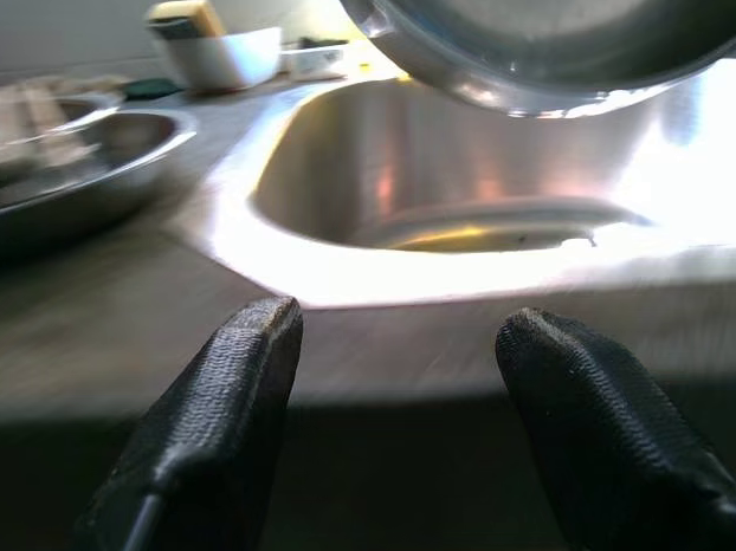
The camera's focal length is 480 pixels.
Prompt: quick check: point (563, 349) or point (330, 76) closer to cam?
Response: point (563, 349)

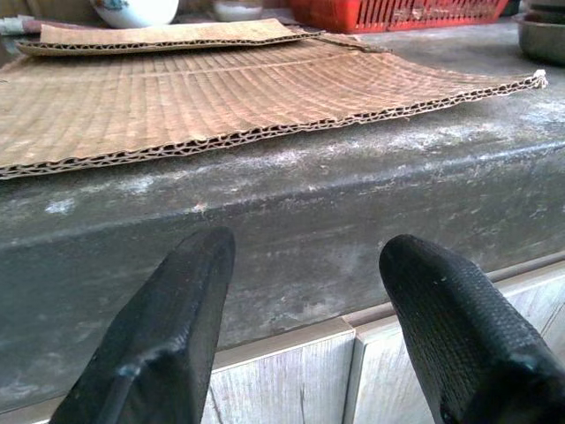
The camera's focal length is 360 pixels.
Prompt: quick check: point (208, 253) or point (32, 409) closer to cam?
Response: point (208, 253)

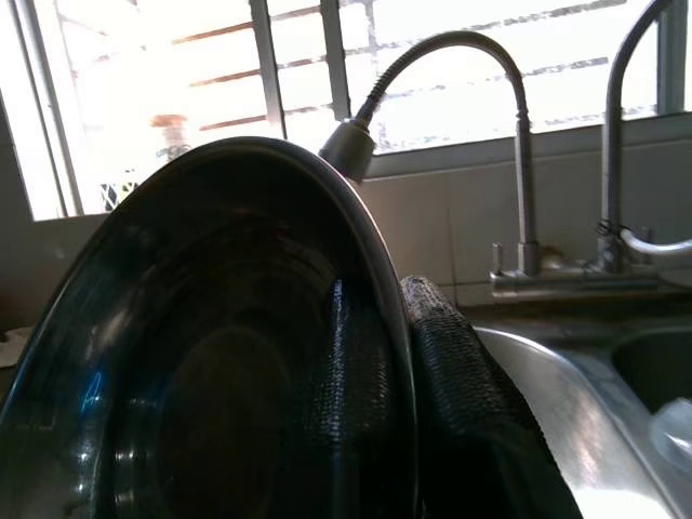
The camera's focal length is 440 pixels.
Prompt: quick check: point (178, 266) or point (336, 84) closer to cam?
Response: point (178, 266)

